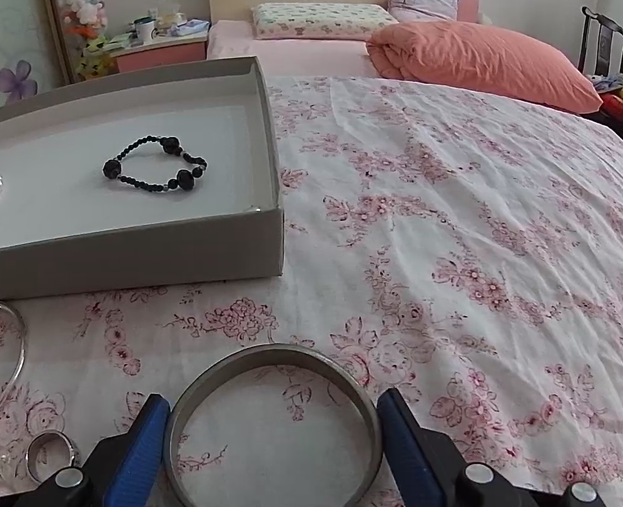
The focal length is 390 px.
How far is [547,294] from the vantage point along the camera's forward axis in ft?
0.540

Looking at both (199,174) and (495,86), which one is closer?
(199,174)

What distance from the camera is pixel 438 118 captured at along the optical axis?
29.2 cm

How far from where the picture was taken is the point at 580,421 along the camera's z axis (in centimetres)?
11.7

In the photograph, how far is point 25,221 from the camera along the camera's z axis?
0.598ft

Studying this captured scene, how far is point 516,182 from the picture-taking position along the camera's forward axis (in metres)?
0.233

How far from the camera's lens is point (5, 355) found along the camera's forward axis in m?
0.122

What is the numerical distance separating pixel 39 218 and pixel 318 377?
0.596 ft

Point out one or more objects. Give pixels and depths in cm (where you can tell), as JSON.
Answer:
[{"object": "wide silver cuff bangle", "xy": [269, 361]}, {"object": "pink flowered cloth", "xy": [495, 245], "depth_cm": 18.5}, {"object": "tray", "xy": [57, 264], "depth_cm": 13.1}]

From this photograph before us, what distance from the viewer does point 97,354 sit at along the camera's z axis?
5.08 inches

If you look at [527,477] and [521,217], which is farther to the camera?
[521,217]

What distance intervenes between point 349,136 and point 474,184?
8.9 cm

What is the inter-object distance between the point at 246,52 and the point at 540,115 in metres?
1.280

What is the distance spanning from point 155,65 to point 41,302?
186.7 cm

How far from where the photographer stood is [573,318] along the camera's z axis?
15.5cm

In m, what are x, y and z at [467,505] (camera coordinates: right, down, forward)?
(0.034, 0.051, 0.064)

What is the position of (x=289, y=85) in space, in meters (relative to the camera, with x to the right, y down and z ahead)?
(-0.017, -0.151, 0.324)

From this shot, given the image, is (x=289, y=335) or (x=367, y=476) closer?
(x=367, y=476)
